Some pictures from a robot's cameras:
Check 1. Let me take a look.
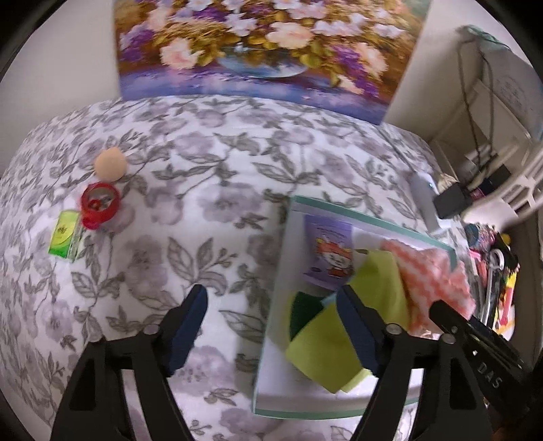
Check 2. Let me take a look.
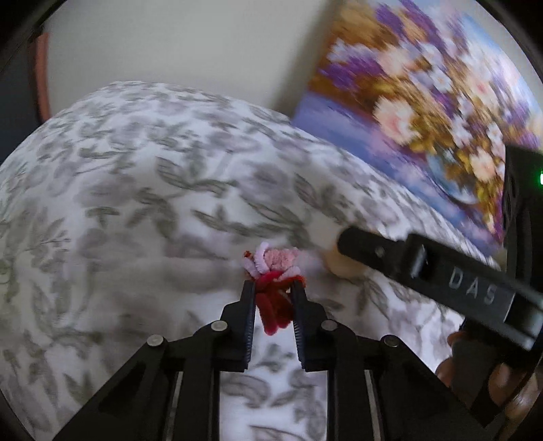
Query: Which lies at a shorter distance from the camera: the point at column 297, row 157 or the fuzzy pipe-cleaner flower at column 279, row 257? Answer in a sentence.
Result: The point at column 297, row 157 and the fuzzy pipe-cleaner flower at column 279, row 257 differ in depth, and the closer of them is the fuzzy pipe-cleaner flower at column 279, row 257.
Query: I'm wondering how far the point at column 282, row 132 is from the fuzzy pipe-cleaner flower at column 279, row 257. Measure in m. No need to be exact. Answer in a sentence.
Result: In the real scene, the fuzzy pipe-cleaner flower at column 279, row 257 and the point at column 282, row 132 are separated by 0.24 m, point to point.
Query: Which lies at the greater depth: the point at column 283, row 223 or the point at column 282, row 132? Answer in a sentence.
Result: Seen from the camera, of the point at column 283, row 223 and the point at column 282, row 132 the further one is the point at column 282, row 132.
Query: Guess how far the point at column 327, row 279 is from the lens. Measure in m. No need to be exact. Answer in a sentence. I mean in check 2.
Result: The range from the camera to the point at column 327, row 279 is 0.17 m.
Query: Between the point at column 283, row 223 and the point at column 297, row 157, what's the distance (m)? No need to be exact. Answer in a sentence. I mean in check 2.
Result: The straight-line distance between the point at column 283, row 223 and the point at column 297, row 157 is 0.12 m.
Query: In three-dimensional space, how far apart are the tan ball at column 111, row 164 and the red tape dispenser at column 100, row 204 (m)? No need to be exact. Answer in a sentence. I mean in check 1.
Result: distance from the tan ball at column 111, row 164 to the red tape dispenser at column 100, row 204 is roughly 0.06 m
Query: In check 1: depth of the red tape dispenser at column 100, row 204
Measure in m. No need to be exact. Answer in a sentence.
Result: Seen from the camera, the red tape dispenser at column 100, row 204 lies at a depth of 0.21 m.
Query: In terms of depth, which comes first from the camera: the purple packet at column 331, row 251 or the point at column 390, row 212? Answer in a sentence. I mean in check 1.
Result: Measured from the camera, the closer of the purple packet at column 331, row 251 and the point at column 390, row 212 is the purple packet at column 331, row 251.
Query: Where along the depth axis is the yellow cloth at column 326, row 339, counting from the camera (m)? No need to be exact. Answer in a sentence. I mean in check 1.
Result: The depth of the yellow cloth at column 326, row 339 is 0.16 m.
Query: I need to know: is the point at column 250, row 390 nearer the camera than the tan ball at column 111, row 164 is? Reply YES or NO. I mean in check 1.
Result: YES
